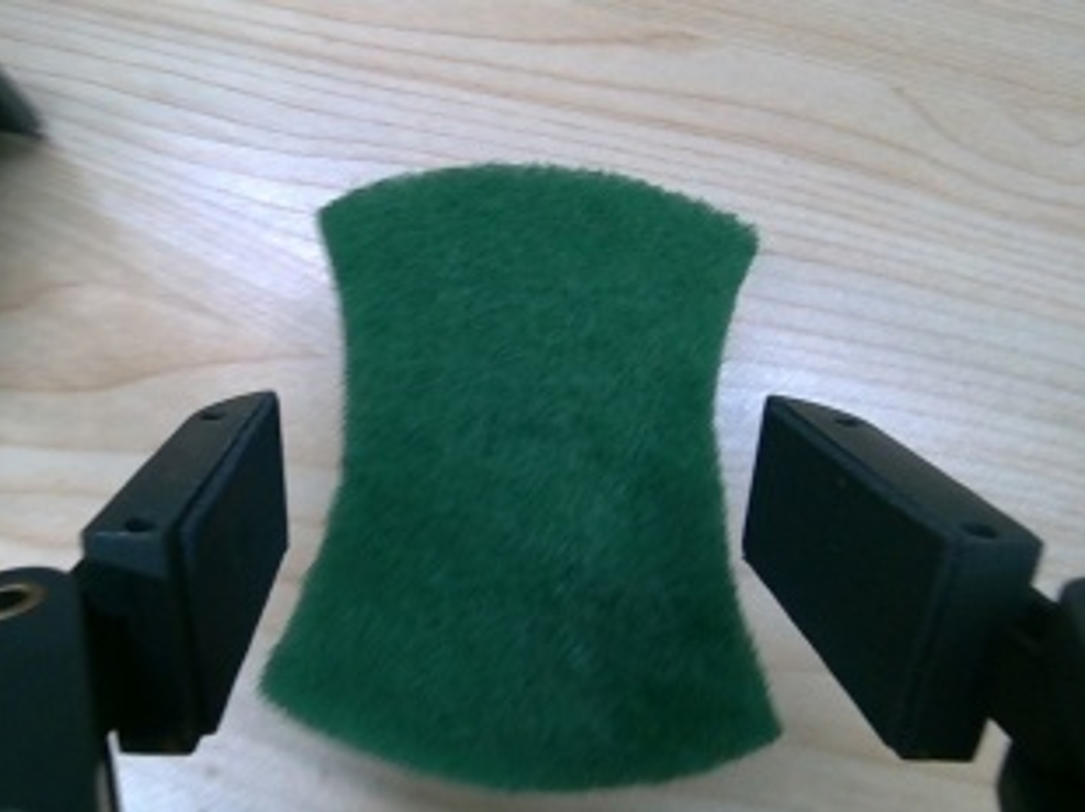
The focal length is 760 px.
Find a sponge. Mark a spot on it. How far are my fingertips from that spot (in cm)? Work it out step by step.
Where the fingertips would meet: pixel (513, 464), depth ≈ 11.2 cm
Sponge: pixel (512, 649), depth ≈ 11.2 cm
Forward = object depth - fingertip depth = 11.2 - 11.2 = 0.0 cm
Right of the fingertips ≈ 0.0 cm
Down from the fingertips ≈ 2.7 cm
Total distance = sqrt(forward^2 + right^2 + down^2) = sqrt(0.0^2 + 0.0^2 + 2.7^2) = 2.7 cm
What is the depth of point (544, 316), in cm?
12.5
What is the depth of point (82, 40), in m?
0.175
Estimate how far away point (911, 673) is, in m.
0.072
